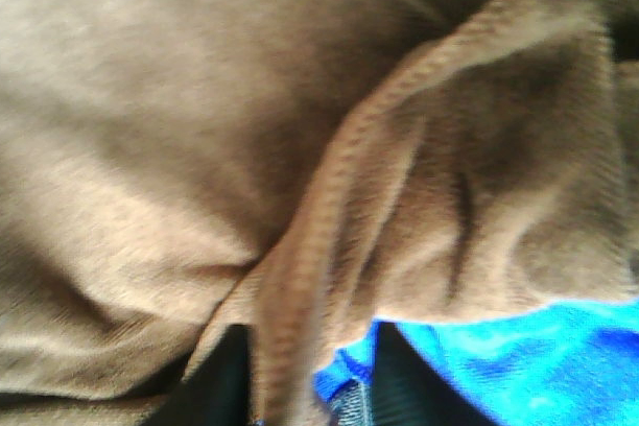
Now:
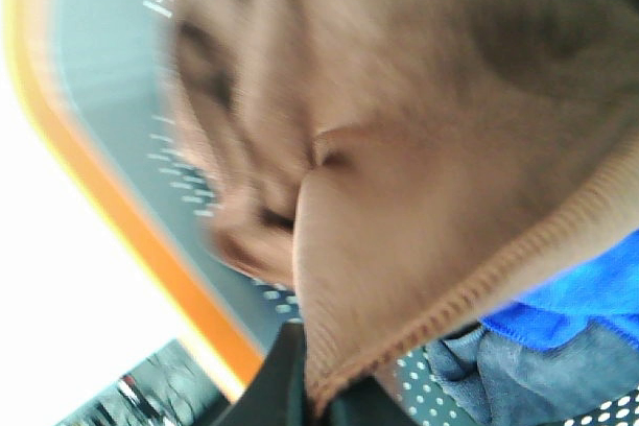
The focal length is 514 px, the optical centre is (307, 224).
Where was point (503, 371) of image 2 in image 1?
out of view
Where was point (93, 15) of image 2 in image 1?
out of view
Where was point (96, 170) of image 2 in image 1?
out of view
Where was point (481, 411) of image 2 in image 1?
out of view
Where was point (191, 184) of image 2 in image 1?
out of view
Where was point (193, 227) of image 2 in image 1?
out of view
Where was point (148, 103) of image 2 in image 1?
out of view
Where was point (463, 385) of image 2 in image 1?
out of view
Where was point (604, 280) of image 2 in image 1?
[577, 418]
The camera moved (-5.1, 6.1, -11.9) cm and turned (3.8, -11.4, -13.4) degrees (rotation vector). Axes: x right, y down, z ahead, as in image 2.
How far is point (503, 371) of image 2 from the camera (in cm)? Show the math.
Match in image 1: out of view, so can't triangulate
Estimated depth ≈ 31.2 cm
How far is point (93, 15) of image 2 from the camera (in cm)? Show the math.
Match in image 1: out of view, so can't triangulate
Estimated depth ≈ 26.9 cm
